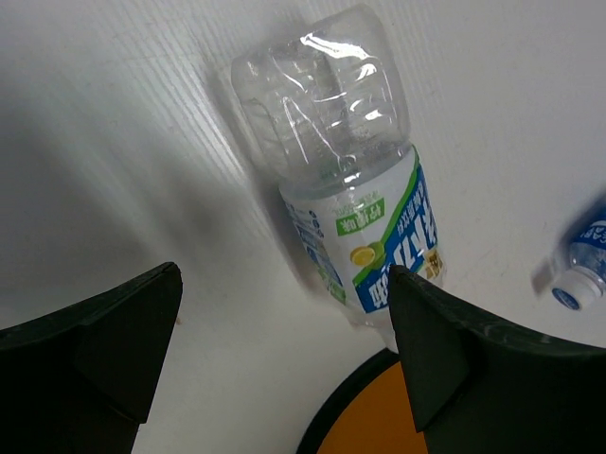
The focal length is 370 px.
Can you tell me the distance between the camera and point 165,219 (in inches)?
7.69

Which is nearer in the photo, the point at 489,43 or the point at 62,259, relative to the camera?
the point at 62,259

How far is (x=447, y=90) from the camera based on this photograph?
24.5 cm

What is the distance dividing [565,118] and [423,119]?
0.15 m

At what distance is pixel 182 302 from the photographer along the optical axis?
212 millimetres

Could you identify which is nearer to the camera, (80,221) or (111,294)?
(111,294)

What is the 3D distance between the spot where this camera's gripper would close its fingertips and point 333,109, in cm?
7.1

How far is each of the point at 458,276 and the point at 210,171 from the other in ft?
0.71

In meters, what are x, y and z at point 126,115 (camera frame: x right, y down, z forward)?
(-0.080, -0.054, 0.175)

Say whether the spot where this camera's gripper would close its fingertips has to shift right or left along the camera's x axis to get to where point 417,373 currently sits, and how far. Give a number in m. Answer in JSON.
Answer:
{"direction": "right", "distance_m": 0.042}

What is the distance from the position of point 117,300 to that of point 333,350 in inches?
7.66

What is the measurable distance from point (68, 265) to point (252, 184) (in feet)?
0.33

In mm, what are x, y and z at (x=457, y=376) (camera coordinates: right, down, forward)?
(37, 33, 84)

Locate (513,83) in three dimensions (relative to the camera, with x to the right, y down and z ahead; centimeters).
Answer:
(15.8, -10.7, 26.7)

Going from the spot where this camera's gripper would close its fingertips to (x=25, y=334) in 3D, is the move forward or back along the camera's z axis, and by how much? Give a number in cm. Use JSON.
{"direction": "back", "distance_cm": 7.2}

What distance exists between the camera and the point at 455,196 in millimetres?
274

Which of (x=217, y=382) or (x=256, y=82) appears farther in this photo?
(x=217, y=382)

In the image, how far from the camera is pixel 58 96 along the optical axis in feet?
0.53

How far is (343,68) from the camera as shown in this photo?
151 millimetres

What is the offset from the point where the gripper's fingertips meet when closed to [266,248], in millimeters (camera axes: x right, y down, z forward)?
(-12, -6, 74)

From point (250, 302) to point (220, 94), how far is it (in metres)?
0.12

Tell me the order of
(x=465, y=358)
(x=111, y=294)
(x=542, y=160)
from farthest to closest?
(x=542, y=160)
(x=111, y=294)
(x=465, y=358)

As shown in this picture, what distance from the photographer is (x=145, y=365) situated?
0.12m

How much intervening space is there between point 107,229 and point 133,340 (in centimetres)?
9.7

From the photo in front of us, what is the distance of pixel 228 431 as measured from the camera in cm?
25.0

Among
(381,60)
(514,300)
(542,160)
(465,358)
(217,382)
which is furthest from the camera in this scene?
(514,300)

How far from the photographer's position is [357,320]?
0.675 ft
